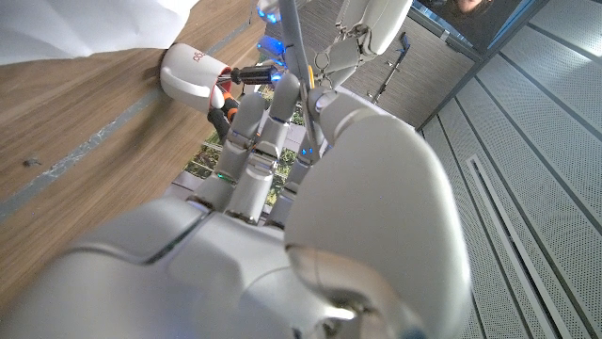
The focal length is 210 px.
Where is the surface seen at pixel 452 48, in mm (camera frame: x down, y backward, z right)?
(-983, -1739, 1229)

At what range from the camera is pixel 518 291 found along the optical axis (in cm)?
101.5

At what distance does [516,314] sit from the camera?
989 millimetres

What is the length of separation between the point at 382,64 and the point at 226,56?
169.9cm

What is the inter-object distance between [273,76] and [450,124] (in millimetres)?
2105

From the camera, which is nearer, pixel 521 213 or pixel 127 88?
pixel 127 88

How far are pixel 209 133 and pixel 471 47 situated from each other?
7.007ft

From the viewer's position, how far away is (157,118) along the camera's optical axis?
0.389 metres

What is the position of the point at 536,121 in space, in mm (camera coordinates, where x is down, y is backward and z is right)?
(-303, -1234, 1365)

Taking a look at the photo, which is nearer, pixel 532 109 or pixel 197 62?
pixel 197 62

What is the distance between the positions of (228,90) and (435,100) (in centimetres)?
219.8

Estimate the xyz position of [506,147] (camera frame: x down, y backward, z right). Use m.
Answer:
(-0.172, -1.335, 1.285)

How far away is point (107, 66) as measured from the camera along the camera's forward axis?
0.254 metres

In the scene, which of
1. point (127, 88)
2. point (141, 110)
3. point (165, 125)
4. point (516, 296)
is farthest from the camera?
point (516, 296)

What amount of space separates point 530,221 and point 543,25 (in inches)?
50.18

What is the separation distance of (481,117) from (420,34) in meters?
0.772

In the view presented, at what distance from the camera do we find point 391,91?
202.3 cm

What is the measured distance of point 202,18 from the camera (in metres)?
0.405

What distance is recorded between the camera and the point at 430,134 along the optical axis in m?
2.081

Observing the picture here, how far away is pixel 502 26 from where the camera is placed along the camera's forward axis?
5.209ft

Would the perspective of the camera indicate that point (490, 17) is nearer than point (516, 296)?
No

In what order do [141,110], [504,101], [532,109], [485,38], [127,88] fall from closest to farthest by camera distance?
1. [127,88]
2. [141,110]
3. [532,109]
4. [504,101]
5. [485,38]

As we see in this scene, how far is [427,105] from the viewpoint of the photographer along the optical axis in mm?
2069
